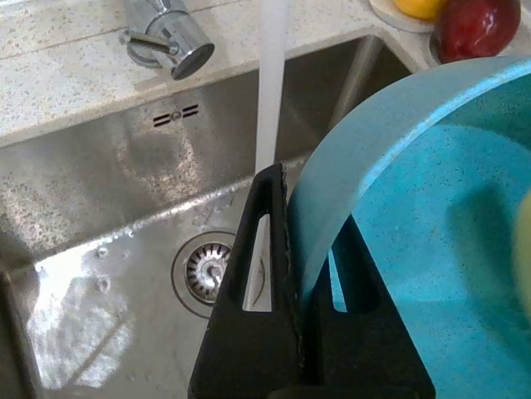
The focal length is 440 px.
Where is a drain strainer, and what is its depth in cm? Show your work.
Location: (200, 262)
Edge pixels: (186, 307), (210, 232)
Size in pixels = √((210 − 186)² + (307 − 232)²) = 79 px
Physical size ≈ 10.1 cm
Distance = focal length × physical size / size in pixels = 440 × 10.1 / 79 = 56.3 cm
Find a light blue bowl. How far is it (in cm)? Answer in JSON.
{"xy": [429, 163], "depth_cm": 15.0}
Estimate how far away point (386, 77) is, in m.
0.503
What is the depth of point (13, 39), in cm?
43.0
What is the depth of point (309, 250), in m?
0.092
